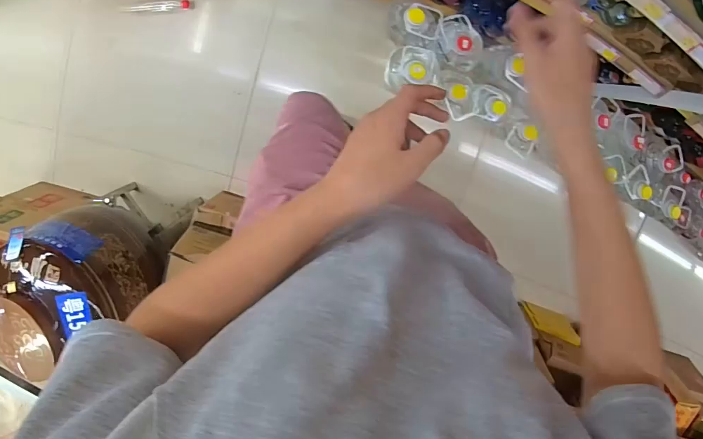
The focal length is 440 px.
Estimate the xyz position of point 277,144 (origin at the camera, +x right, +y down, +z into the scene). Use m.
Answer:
(-0.126, -0.133, 0.747)

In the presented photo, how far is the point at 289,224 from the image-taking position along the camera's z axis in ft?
1.25

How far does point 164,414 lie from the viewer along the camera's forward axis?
217 millimetres

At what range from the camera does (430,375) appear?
29.1 centimetres

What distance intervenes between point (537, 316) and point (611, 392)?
133.4cm

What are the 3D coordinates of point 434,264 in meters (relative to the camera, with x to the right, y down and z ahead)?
(0.082, 0.042, 0.419)

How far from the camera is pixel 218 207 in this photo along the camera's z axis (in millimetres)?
1412

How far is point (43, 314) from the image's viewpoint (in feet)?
2.54

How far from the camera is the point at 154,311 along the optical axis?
1.137 feet

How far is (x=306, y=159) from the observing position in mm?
711

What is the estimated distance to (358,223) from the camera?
1.525 ft

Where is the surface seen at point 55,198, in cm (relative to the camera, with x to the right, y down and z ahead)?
(-121.6, -11.7, 150.2)

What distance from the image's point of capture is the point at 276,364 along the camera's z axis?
0.843 feet

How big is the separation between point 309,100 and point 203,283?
0.56 m
